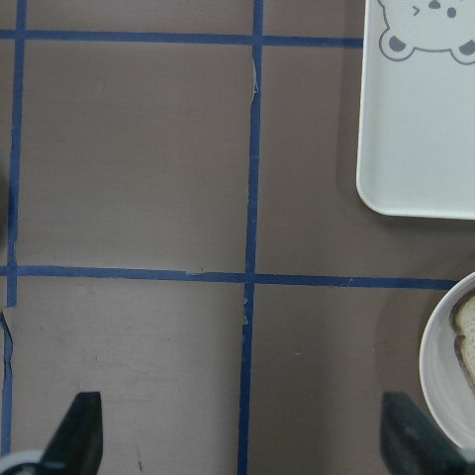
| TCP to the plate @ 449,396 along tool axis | 27.8 cm |
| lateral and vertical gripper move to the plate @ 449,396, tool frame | 23.1 cm to the right, 12.8 cm down |
